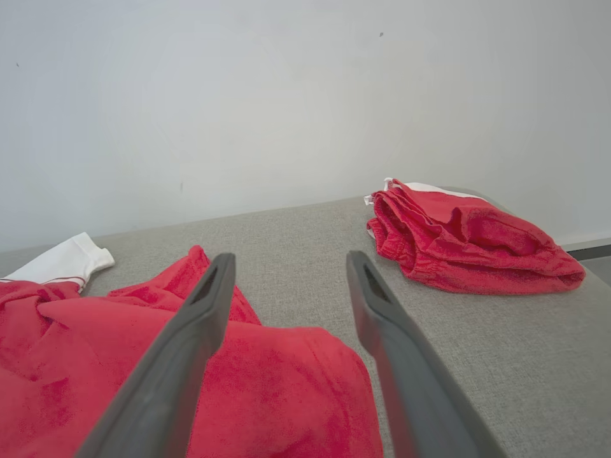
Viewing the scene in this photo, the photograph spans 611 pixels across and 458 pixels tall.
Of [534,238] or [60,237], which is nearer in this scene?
[534,238]

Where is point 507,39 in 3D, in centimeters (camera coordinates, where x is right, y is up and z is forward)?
(32.1, 30.2, 48.8)

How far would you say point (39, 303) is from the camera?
0.837 ft

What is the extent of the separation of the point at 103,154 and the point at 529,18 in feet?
2.394

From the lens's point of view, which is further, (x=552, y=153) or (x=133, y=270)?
(x=552, y=153)

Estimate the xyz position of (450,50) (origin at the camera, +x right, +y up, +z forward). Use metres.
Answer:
(0.229, 0.283, 0.491)

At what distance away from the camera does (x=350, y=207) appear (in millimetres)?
430

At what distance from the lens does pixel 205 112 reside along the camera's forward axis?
509 millimetres

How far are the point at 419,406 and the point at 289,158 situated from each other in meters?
0.527

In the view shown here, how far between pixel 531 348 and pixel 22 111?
731 millimetres

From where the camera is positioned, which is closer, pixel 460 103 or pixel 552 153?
pixel 460 103

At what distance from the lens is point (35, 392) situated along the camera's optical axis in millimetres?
205

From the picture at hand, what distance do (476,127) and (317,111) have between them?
28.6 cm

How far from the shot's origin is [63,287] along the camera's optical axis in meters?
0.293

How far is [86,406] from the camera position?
20.3 centimetres

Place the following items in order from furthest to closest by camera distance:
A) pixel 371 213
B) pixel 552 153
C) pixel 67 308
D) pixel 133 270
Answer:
pixel 552 153 > pixel 371 213 > pixel 133 270 > pixel 67 308

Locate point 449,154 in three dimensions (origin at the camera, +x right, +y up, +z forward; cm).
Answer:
(26.6, 13.7, 57.9)

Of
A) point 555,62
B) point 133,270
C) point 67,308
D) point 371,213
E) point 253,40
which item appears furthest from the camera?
point 555,62

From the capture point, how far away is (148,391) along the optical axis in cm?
6.4

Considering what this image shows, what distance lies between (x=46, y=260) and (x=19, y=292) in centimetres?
9.9

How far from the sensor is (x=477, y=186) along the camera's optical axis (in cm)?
61.8

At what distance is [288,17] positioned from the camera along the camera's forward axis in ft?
1.484

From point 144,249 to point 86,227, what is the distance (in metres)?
0.311
